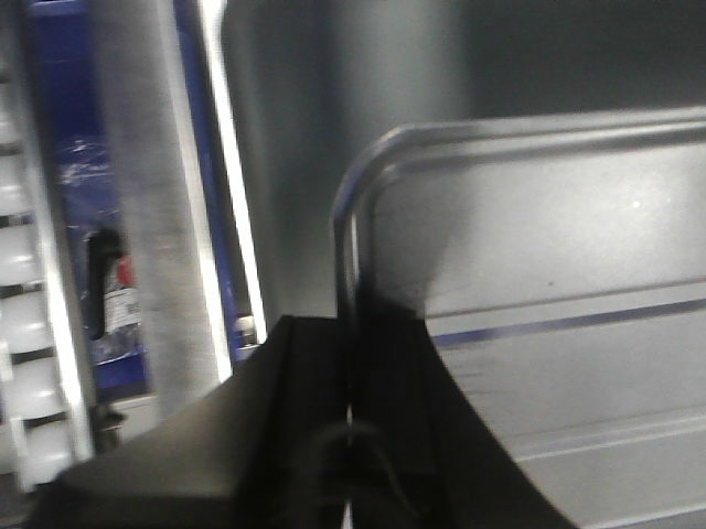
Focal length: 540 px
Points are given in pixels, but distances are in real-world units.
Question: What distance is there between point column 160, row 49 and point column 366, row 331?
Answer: Around 16.7 cm, point to point.

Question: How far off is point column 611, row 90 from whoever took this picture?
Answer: 26.2 cm or so.

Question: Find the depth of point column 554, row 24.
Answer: Close to 25.6 cm.

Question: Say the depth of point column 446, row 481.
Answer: Roughly 6.5 cm.

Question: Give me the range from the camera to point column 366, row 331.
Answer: That's 11.2 cm.

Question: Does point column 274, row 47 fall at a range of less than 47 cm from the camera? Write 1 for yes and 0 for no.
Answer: 1

